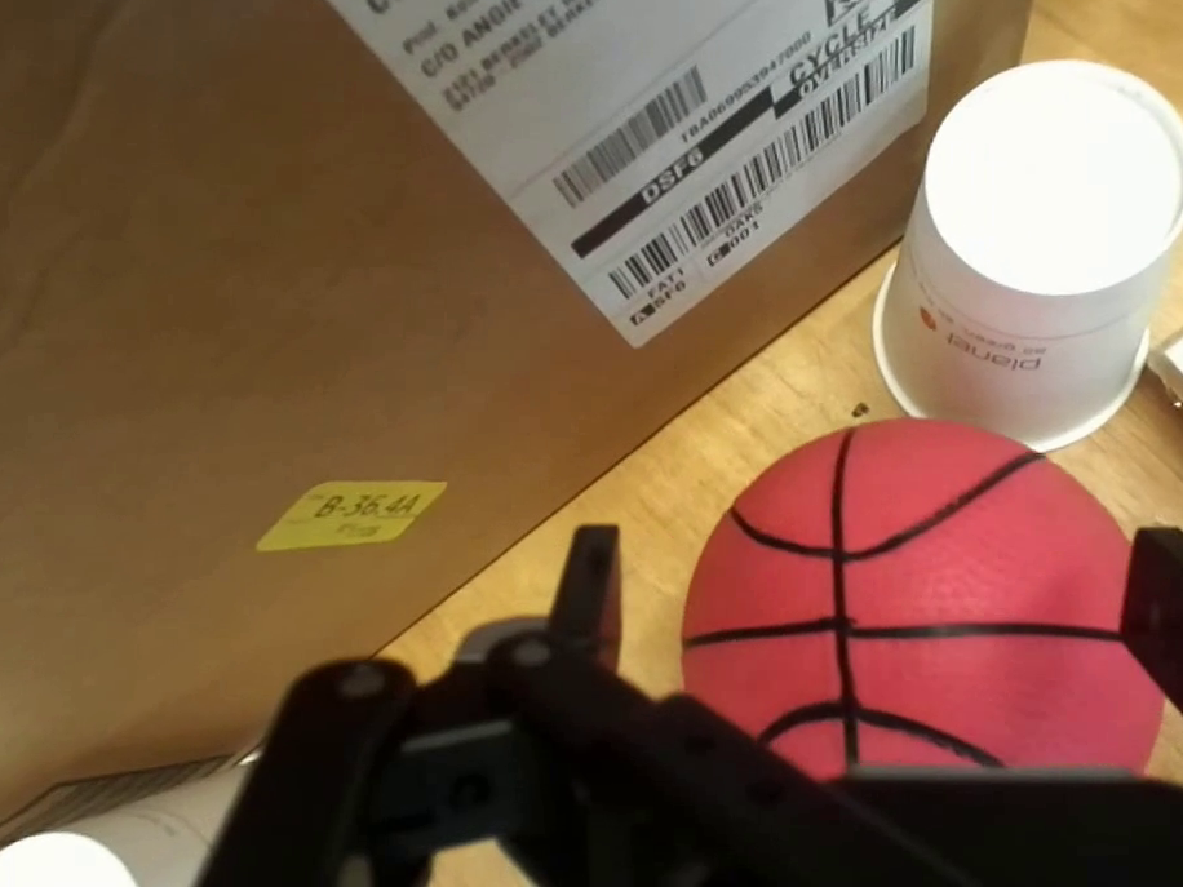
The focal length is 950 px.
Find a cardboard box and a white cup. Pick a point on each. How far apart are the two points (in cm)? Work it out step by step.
Cardboard box: pixel (233, 327), depth ≈ 15.0 cm
White cup: pixel (1024, 282), depth ≈ 21.4 cm
Difference across the image ≈ 14.8 cm
Depth difference = 21.4 - 15.0 = 6.4 cm
Distance = sqrt(difference across the image^2 + depth difference^2) = sqrt(14.8^2 + 6.4^2) = 16.1 cm
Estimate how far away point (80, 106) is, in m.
0.11
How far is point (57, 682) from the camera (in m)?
0.21
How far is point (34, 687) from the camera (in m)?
0.20
